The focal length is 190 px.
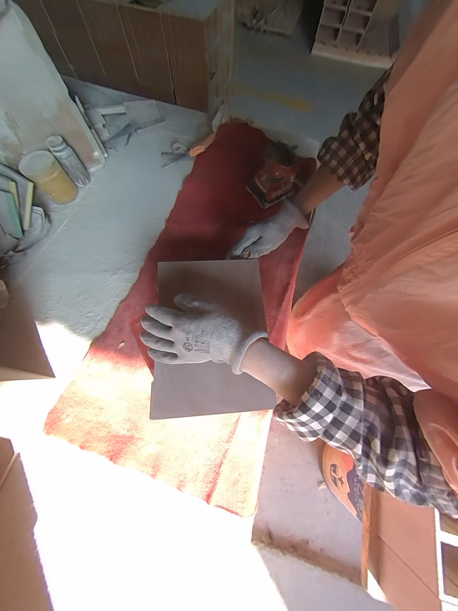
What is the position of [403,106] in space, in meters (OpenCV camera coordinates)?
(0.169, -0.193, 0.188)

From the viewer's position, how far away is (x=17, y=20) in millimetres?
368

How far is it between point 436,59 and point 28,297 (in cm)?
74.5

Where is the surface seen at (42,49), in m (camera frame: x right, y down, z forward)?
(-0.390, -0.535, 0.406)

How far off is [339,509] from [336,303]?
3.812 ft

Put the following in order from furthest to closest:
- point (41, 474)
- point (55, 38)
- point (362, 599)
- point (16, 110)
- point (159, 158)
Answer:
point (55, 38), point (362, 599), point (159, 158), point (16, 110), point (41, 474)

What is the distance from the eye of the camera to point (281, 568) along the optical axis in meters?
0.865

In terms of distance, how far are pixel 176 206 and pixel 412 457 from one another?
66.4 centimetres

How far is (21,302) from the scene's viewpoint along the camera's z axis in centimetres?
45.8

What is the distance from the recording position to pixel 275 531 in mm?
957

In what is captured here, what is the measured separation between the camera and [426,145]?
0.168 meters

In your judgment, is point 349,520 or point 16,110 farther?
point 349,520

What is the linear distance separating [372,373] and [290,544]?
1085mm

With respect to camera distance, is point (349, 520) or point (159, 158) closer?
point (159, 158)

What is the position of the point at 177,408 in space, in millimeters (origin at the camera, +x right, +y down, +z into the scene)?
(-79, 158, 298)

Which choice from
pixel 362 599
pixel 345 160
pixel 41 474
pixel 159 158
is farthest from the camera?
pixel 362 599

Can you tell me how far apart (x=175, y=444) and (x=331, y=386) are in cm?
33.9

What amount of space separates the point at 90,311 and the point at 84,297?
0.144ft

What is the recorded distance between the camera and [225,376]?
12.56 inches

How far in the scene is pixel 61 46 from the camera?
3.700 ft

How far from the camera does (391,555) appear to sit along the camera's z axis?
2.096 ft

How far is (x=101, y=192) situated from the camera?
591mm
